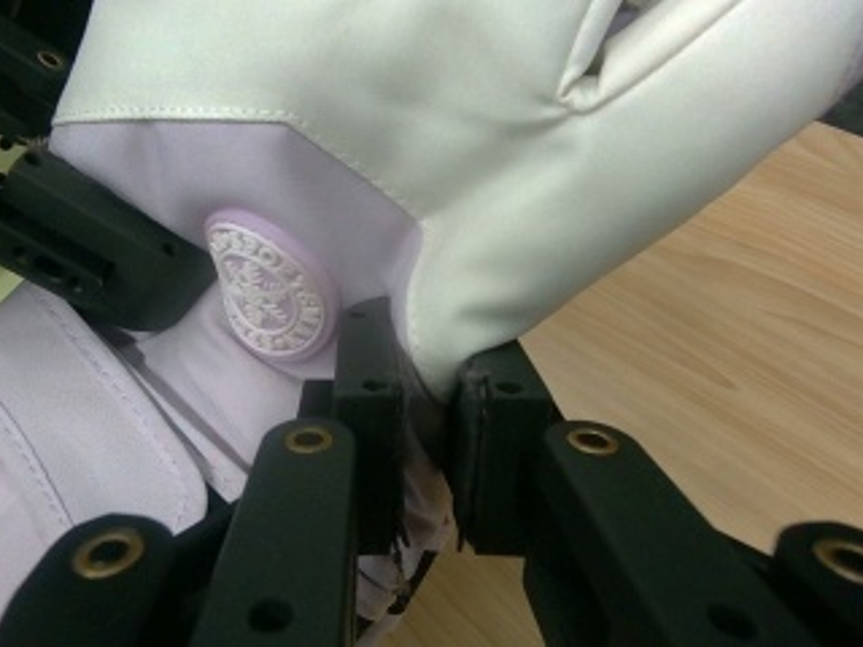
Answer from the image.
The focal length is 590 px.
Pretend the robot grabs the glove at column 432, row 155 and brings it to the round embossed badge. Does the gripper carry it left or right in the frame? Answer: left
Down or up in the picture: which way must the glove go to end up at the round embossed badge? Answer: down
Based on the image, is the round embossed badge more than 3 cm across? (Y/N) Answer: N
